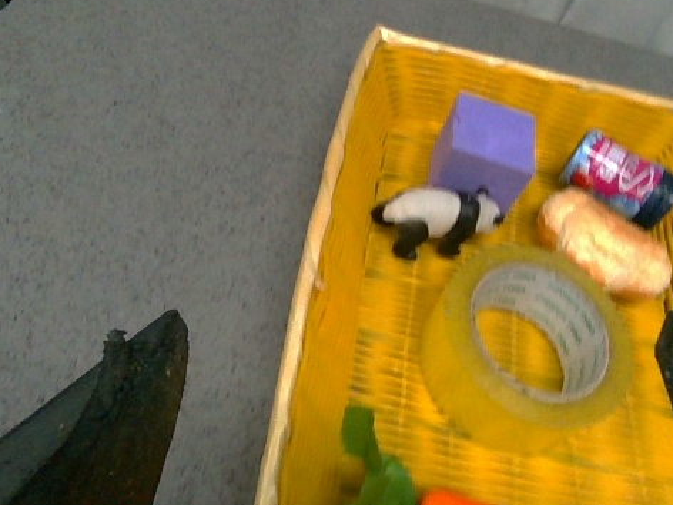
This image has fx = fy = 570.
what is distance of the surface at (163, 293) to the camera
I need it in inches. about 14.0 in
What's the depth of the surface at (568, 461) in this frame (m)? about 0.326 m
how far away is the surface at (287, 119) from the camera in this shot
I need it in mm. about 456 mm
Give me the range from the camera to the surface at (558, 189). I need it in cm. about 44.6 cm
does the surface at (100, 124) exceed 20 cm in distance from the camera yes
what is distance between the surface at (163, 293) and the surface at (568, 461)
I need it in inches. about 10.2 in
